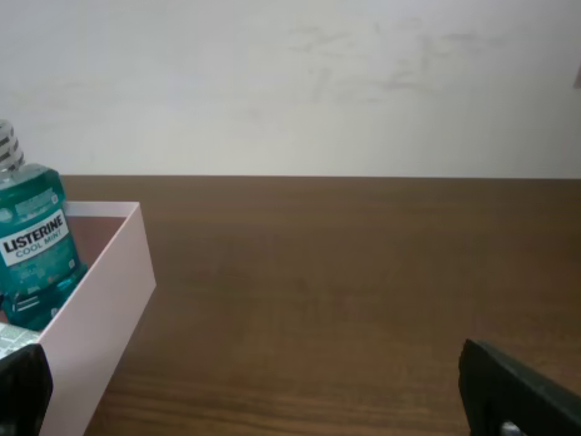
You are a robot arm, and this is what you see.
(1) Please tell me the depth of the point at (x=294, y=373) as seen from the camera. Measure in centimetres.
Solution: about 30.5cm
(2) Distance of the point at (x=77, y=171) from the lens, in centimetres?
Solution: about 64.2cm
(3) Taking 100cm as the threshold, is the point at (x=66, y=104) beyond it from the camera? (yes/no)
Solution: no
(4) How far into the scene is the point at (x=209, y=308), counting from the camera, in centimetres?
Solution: about 36.5cm
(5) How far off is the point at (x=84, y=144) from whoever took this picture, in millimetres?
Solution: about 620mm
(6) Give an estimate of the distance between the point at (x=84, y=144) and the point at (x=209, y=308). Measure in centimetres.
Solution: about 41.5cm
